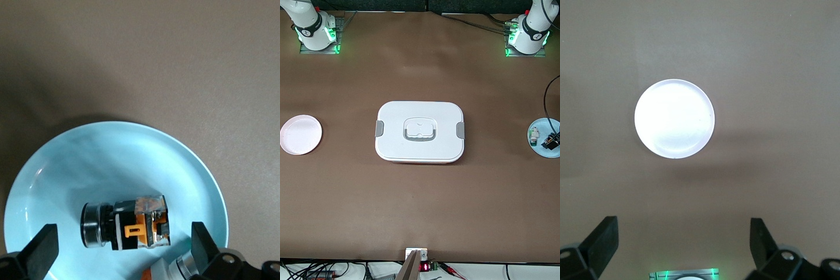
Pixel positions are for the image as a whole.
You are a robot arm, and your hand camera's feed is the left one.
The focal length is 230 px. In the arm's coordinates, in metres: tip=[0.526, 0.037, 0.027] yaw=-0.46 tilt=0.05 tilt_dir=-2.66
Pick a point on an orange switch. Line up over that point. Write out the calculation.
Orange switch: at (126, 224)
Spot straight below the gripper: (126, 225)
Offset right in the picture ≈ 0.001 m
Offset up in the picture ≈ 0.000 m
Picture right, in the arm's axes = (cos(yaw), sin(yaw)) = (cos(-0.46), sin(-0.46)) = (0.896, -0.444)
Picture up, in the arm's axes = (-sin(yaw), cos(yaw)) = (0.444, 0.896)
Move = offset right * picture right + offset up * picture up = 0.001 * (0.896, -0.444) + 0.000 * (0.444, 0.896) = (0.001, 0.000) m
Goal = tip + move = (0.526, 0.037) + (0.001, 0.000) = (0.527, 0.037) m
Distance to move = sqrt(0.001^2 + 0.000^2) = 0.001 m
Lined up to begin with (within 0.02 m)? 0.001 < 0.02, so yes
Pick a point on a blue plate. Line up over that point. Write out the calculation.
Blue plate: at (120, 157)
Spot straight below the gripper: (126, 225)
Offset right in the picture ≈ -0.006 m
Offset up in the picture ≈ 0.045 m
Picture right, in the arm's axes = (cos(yaw), sin(yaw)) = (cos(-0.46), sin(-0.46)) = (0.896, -0.444)
Picture up, in the arm's axes = (-sin(yaw), cos(yaw)) = (0.444, 0.896)
Move = offset right * picture right + offset up * picture up = -0.006 * (0.896, -0.444) + 0.045 * (0.444, 0.896) = (0.015, 0.043) m
Goal = tip + move = (0.526, 0.037) + (0.015, 0.043) = (0.541, 0.080) m
Distance to move = sqrt(0.015^2 + 0.043^2) = 0.046 m
Lined up to begin with (within 0.02 m)? 0.046 >= 0.02, so no
